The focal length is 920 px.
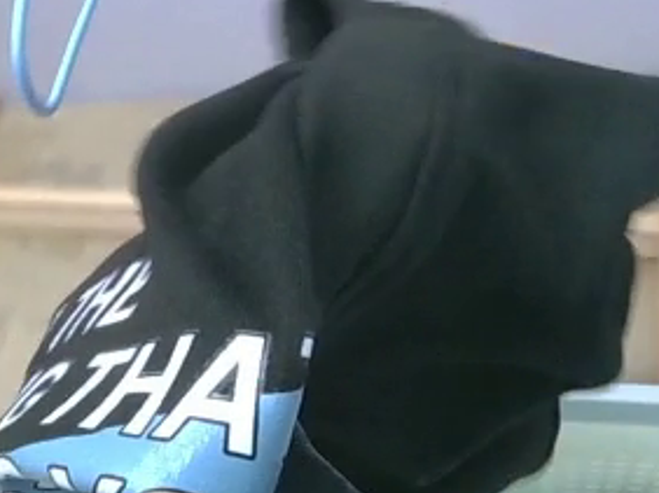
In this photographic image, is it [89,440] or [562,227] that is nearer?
[89,440]

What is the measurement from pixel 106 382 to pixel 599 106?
9.1 centimetres

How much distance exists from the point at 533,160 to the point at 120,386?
78mm

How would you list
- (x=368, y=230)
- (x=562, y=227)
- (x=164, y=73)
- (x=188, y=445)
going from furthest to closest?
(x=164, y=73) > (x=562, y=227) > (x=368, y=230) > (x=188, y=445)

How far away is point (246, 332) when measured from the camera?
0.10 meters

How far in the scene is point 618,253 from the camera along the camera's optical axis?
0.16 m

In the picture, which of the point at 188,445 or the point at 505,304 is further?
the point at 505,304

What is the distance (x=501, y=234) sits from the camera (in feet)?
0.47

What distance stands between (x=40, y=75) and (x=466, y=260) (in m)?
0.76

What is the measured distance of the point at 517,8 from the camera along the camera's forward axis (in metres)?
0.71

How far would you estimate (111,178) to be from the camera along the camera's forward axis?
78.1cm

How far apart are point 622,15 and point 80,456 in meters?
0.69

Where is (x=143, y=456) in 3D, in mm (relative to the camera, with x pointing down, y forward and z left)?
(21, 89, 19)

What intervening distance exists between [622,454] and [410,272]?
0.33 metres

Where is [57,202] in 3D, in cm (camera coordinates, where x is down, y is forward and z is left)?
(-3.6, 72.2, 21.9)

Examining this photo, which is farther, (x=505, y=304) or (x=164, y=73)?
(x=164, y=73)

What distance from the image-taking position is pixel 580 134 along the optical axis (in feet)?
0.49

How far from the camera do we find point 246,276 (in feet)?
0.36

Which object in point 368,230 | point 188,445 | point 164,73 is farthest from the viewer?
point 164,73

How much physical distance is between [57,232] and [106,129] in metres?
0.12

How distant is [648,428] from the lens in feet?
1.33

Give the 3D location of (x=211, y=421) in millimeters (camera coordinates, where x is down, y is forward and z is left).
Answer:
(18, 92, 12)

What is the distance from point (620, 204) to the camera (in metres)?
0.15
